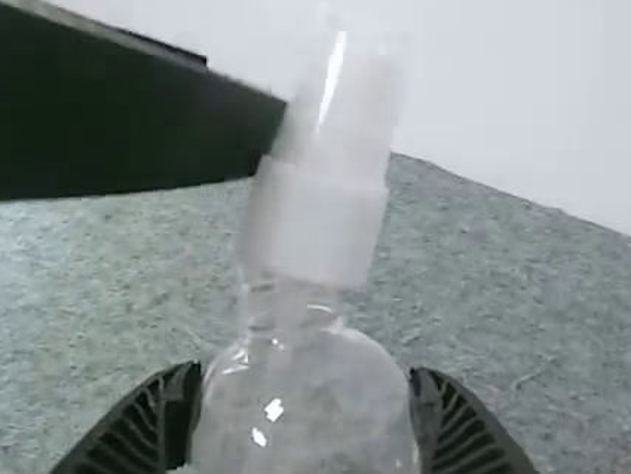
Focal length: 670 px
[request] Which sits in front relative to the camera, the spot at (319, 257) or the spot at (544, 174)?
[reply] the spot at (319, 257)
[request] depth from camera for the spot at (463, 180)
[reply] approx. 478 mm
[request] Tell me the distance from the camera to the spot at (602, 400).
[reply] approx. 310 mm
[request] the depth at the spot at (526, 176)?
[reply] approx. 454 mm
[request] Depth to the spot at (223, 198), please.
[reply] approx. 439 mm
